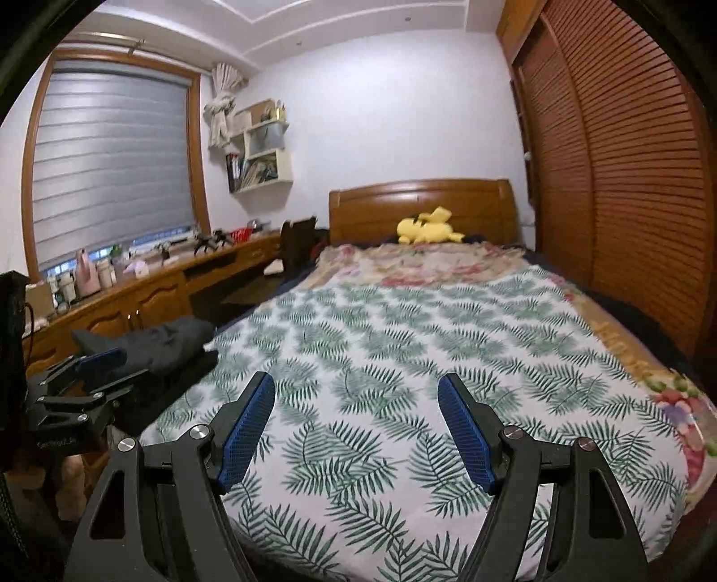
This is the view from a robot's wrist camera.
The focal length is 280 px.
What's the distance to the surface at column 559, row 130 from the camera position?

The depth is 86.5 cm.

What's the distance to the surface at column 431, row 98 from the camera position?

The depth is 159.5 cm.

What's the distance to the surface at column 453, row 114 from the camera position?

The depth is 160.7 cm.

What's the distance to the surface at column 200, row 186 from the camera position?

The depth is 168.3 cm.

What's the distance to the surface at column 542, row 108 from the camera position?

The depth is 94.3 cm.

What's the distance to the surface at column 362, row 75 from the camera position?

The depth is 161.5 cm.

